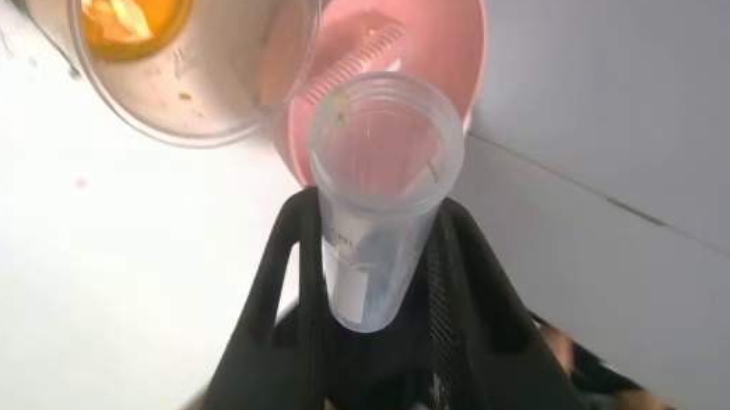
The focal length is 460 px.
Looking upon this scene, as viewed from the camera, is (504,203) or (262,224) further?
(504,203)

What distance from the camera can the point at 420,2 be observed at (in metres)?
0.280

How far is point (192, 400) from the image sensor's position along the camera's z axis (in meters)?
0.375

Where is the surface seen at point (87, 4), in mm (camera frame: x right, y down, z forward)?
(-121, -87, 193)

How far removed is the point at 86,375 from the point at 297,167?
0.212 m

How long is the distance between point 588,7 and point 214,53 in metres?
0.229

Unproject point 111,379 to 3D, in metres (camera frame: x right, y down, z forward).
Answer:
(-0.180, 0.124, 0.304)

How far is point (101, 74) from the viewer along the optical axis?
0.695 ft

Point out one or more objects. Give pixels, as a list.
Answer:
- emptied clear test tube (379, 181)

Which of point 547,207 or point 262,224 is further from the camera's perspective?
point 547,207

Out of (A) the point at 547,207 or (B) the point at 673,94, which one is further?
(A) the point at 547,207

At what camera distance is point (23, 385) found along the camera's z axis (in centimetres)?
25.9

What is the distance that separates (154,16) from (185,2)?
0.67 inches

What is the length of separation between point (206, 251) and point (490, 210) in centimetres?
32.6

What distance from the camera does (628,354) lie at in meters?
0.439

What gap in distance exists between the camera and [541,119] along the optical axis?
39.6 cm

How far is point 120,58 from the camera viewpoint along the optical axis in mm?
212

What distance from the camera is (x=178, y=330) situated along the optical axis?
12.81 inches
